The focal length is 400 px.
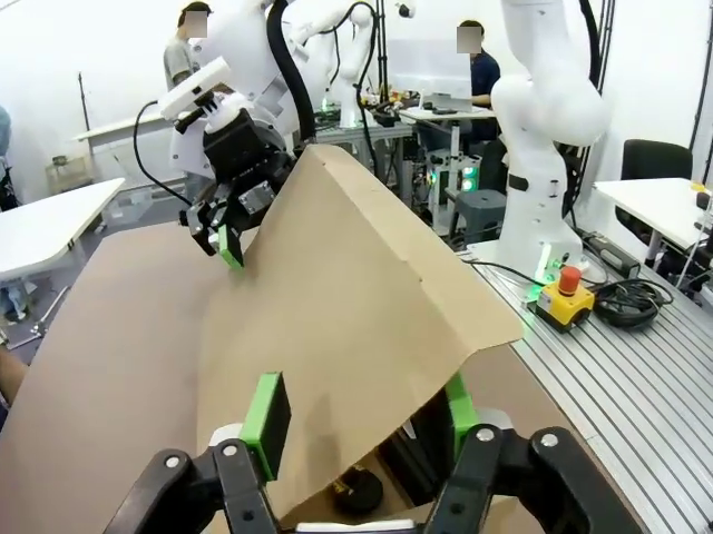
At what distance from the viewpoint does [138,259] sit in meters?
0.629

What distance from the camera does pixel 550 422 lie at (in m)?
0.332

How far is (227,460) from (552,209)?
0.721 metres

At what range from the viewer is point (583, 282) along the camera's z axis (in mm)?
739

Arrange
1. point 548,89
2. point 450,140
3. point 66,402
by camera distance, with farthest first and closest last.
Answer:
point 450,140 → point 548,89 → point 66,402

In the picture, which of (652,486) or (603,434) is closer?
(652,486)

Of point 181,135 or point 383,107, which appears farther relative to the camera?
point 383,107

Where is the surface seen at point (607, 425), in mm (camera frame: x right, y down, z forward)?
(349, 213, 458)

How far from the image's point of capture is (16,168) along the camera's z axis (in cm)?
294.9

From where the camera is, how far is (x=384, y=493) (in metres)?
0.284

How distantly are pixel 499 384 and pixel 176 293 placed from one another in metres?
0.441

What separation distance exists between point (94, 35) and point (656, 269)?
430.6 cm

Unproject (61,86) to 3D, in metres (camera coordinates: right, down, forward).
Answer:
(-2.761, -1.747, 2.745)

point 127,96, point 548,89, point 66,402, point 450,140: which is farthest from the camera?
point 127,96

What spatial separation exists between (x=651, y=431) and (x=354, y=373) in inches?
21.15

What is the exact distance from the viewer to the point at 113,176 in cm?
303.5

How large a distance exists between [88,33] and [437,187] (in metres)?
3.340

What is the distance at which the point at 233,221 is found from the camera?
353mm

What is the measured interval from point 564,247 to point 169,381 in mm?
715

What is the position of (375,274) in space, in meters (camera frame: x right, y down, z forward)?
(0.007, 0.001, 0.163)

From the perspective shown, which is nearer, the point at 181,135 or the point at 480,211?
the point at 181,135

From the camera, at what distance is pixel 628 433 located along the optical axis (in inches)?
17.32

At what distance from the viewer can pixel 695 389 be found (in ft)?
1.562
